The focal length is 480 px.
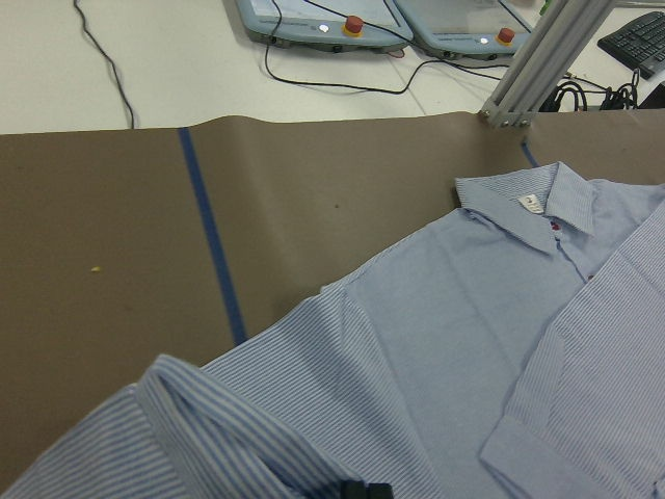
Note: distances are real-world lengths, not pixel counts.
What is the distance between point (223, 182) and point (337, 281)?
13.7 cm

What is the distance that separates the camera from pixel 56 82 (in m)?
0.59

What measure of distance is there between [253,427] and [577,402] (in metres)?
0.32

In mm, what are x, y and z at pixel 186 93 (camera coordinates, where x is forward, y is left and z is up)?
(647, 196, 213)

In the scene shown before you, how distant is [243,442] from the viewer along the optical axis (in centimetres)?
18.2

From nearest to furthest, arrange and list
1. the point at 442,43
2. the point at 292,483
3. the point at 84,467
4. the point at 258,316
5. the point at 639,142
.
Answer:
the point at 292,483 < the point at 84,467 < the point at 258,316 < the point at 639,142 < the point at 442,43

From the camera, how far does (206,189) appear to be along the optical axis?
42.3cm

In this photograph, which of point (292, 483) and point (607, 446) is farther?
point (607, 446)

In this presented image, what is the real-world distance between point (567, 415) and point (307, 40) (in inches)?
25.03

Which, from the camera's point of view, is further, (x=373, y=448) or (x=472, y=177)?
(x=472, y=177)

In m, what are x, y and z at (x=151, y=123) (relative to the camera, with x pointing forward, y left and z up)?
(0.598, 0.225, 0.160)

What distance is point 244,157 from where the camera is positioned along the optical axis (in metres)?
0.46

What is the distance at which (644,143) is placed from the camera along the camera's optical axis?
2.265 ft

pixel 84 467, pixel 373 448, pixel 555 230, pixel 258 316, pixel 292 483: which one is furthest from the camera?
pixel 555 230

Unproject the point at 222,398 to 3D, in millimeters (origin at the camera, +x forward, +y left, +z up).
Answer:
(190, 43, -58)

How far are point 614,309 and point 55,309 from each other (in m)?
0.49

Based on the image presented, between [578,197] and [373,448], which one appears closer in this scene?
[373,448]

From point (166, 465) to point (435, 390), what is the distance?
0.22m

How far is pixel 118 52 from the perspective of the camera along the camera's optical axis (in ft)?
2.16

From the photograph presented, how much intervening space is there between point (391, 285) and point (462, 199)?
0.14 meters

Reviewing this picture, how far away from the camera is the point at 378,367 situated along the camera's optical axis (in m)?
0.37

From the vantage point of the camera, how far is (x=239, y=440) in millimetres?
182

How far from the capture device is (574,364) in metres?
0.42
